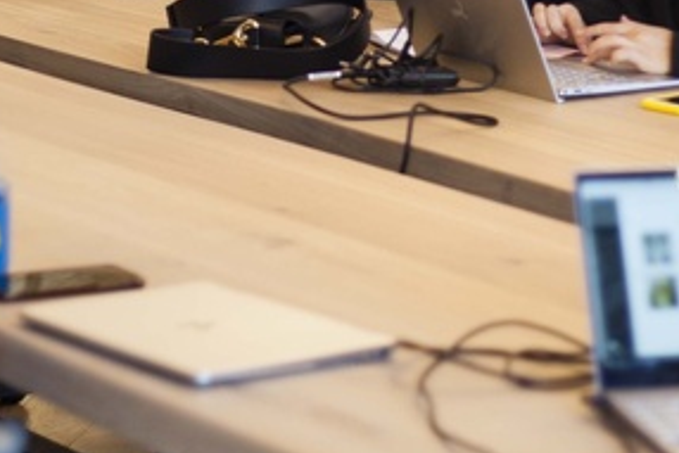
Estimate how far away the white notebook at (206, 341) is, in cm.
241.6
